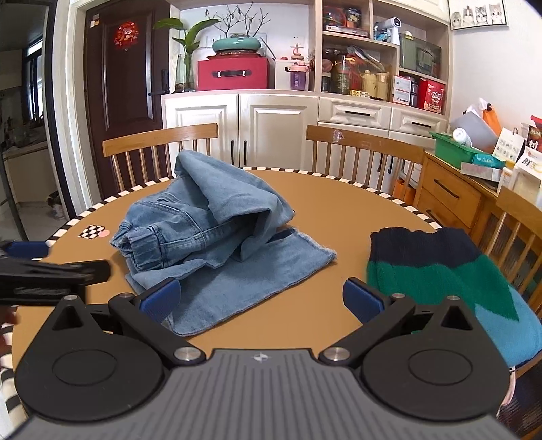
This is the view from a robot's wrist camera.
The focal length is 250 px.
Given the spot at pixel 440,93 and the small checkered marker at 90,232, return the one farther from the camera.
spot at pixel 440,93
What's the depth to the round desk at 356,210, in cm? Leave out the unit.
55.8
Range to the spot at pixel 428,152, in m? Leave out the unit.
0.933
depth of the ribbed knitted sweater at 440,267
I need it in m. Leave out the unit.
0.292
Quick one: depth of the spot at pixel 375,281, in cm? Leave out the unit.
30.8
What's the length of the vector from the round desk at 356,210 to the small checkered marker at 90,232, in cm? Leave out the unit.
59.8
